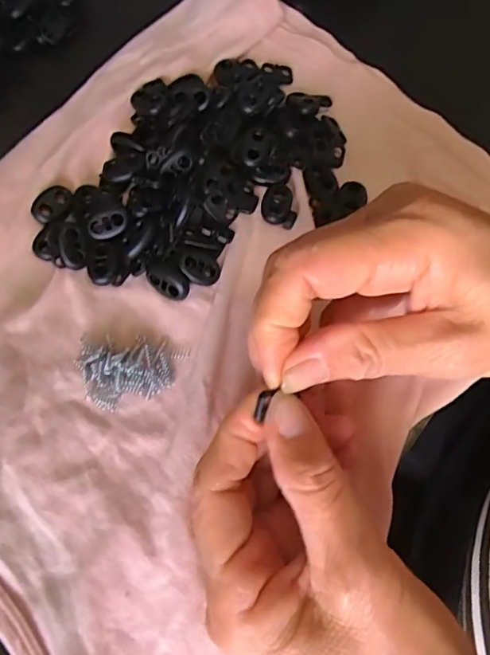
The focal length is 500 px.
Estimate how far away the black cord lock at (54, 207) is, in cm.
24.7
